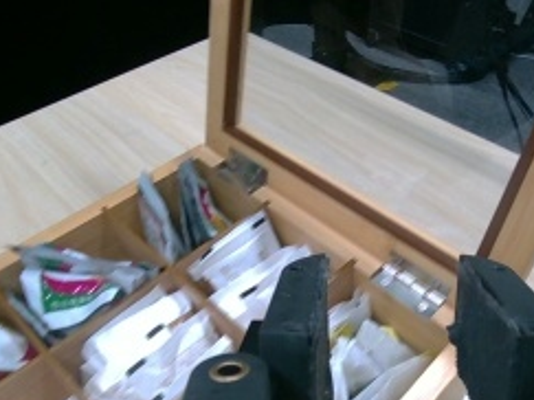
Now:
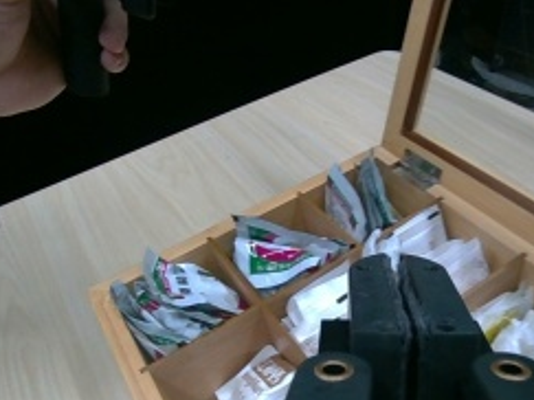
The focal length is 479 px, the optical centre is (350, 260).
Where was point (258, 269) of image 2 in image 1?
[53, 306]
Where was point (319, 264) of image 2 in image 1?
[121, 296]
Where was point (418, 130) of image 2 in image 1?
[241, 125]
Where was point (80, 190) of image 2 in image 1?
out of view
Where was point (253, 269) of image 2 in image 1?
[47, 306]
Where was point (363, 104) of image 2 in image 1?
[206, 91]
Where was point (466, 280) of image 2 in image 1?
hidden
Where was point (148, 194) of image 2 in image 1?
out of view
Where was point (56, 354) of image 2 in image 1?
out of view
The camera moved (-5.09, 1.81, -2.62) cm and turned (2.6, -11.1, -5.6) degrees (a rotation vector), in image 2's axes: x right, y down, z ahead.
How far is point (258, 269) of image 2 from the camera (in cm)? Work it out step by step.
In image 1: (53, 306)
Lens distortion: small
Corrected for the turn = (53, 306) rotated by (-2.6, 11.1, 5.6) degrees = (164, 300)
Shift in x = 164 − 258 = -94 px
Pixels from centre = 164 − 350 = -186 px
Depth = (focal length × move right − pixels from centre × move ahead) / shift = (479 × (-5.09) − (-186) × (-2.62)) / (-94) = (-2438.11 − 487.32) / (-94) = -2925.43 / (-94) = 31.1 cm
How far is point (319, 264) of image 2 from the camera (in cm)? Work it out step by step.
In image 1: (121, 296)
Lens distortion: small
Corrected for the turn = (121, 296) rotated by (-2.6, 11.1, 5.6) degrees = (223, 298)
Shift in x = 223 − 319 = -96 px
Pixels from centre = 223 − 350 = -127 px
Depth = (focal length × move right − pixels from centre × move ahead) / shift = (479 × (-5.09) − (-127) × (-2.62)) / (-96) = (-2438.11 − 332.74) / (-96) = -2770.85 / (-96) = 28.9 cm
